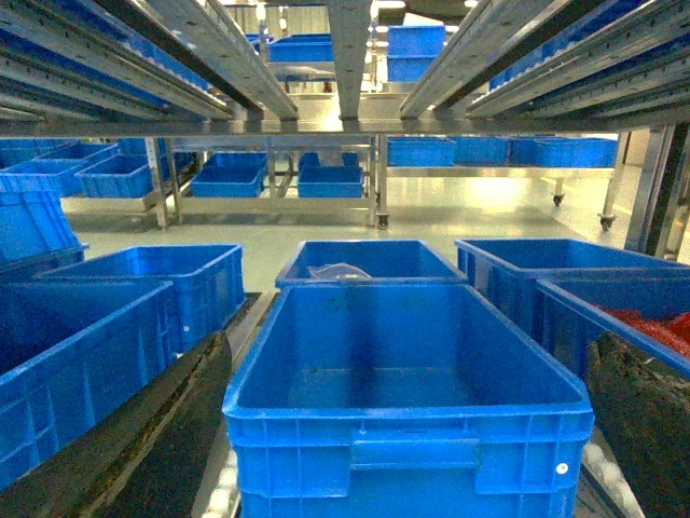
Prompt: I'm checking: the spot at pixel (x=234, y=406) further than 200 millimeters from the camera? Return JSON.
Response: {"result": true}

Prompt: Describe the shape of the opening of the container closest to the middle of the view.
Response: Its opening is rectangular, appearing wider at the front because of perspective.

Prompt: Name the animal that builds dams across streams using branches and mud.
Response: The beaver builds dams from branches and mud.

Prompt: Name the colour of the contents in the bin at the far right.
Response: The contents of that bin are red.

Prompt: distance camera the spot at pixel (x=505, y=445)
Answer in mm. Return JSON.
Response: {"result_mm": 355}

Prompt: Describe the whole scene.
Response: Several open plastic bins sit on metal racking in what looks like a warehouse, with a mostly empty one front and centre. Dark gripper fingers show at the left and right edges, and more bins rest on shelves in the background. Metal beams from a shelf above run across the top of the view.

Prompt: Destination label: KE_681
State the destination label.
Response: KE_681

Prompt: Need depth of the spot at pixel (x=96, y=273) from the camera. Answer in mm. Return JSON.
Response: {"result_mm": 1007}

